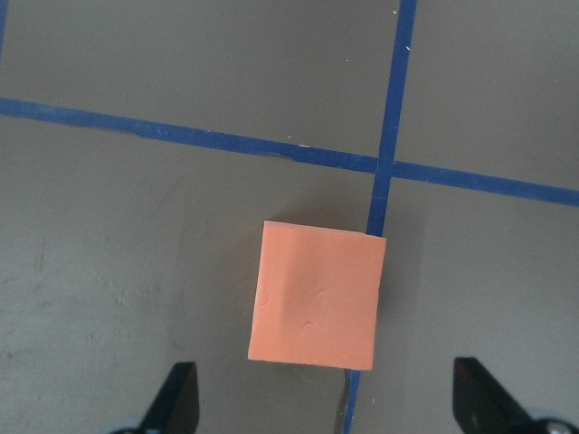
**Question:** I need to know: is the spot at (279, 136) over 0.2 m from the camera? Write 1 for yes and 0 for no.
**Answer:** 1

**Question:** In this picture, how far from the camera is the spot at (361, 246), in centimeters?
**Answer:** 19.4 cm.

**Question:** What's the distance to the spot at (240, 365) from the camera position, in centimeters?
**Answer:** 25.2 cm.

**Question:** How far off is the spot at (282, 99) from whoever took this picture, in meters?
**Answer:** 0.247 m.

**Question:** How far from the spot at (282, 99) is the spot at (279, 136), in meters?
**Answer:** 0.022 m.

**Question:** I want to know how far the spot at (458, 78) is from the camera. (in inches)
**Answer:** 9.9 in.

